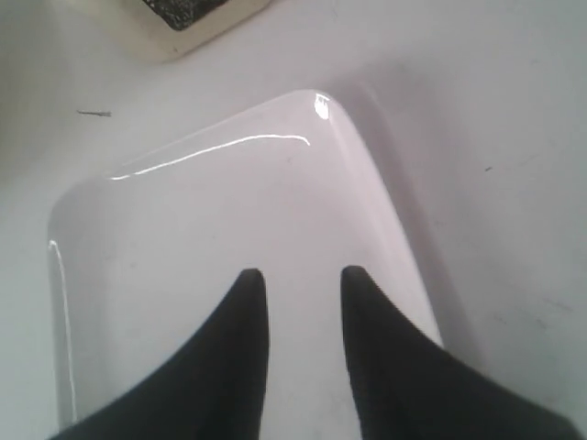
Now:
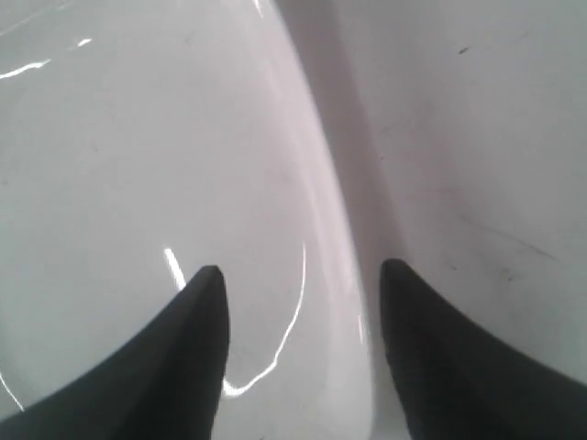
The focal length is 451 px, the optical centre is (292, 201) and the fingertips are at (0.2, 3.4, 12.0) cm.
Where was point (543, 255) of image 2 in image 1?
[567, 310]
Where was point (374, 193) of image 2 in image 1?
[436, 269]
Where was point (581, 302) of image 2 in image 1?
out of view
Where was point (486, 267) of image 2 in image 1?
[525, 320]
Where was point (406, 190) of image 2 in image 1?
[460, 265]
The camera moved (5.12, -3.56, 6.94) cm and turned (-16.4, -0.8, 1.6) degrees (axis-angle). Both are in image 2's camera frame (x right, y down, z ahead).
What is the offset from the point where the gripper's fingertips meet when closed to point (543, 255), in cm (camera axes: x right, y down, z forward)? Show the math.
Same point in image 1: (567, 310)
Lens distortion: small
Without the rotation = (567, 310) rotated by (16.4, 0.8, -1.6) degrees = (570, 172)
Shift in y = 172 − 255 = -83 px
Pixels from centre = 172 − 201 = -29 px
Depth = (focal length × move down − pixels from centre × move ahead) / shift = (451 × (-3.56) − (-29) × 6.94) / (-83) = (-1605.56 − (-201.26)) / (-83) = -1404.3 / (-83) = 16.9 cm
Right of the camera ≈ 9.2 cm
Down from the camera ≈ 2.0 cm
From the fingertips = (right, down, depth) − fingertips = (9.2, 2.0, 16.9) − (0.2, 3.4, 12.0) = (9.0, -1.4, 4.9) cm
Between the fingers? no
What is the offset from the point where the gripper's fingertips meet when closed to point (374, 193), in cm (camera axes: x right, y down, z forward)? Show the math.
Same point in image 1: (436, 269)
Lens distortion: small
Without the rotation = (436, 269) rotated by (16.4, 0.8, -1.6) degrees = (443, 135)
Shift in x = 443 − 374 = 69 px
Pixels from centre = 443 − 292 = 151 px
Depth = (focal length × move right − pixels from centre × move ahead) / shift = (451 × 5.12 − 151 × 6.94) / 69 = (2309.12 − 1047.94) / 69 = 1261.18 / 69 = 18.3 cm
Right of the camera = (x − centre x) × depth / focal length = (374 − 292) × 18.3 / 451 = 3.3 cm
Down from the camera = (y − centre y) × depth / focal length = (193 − 201) × 18.3 / 451 = -0.3 cm
From the fingertips = (right, down, depth) − fingertips = (3.3, -0.3, 18.3) − (0.2, 3.4, 12.0) = (3.1, -3.7, 6.3) cm
Between the fingers? no
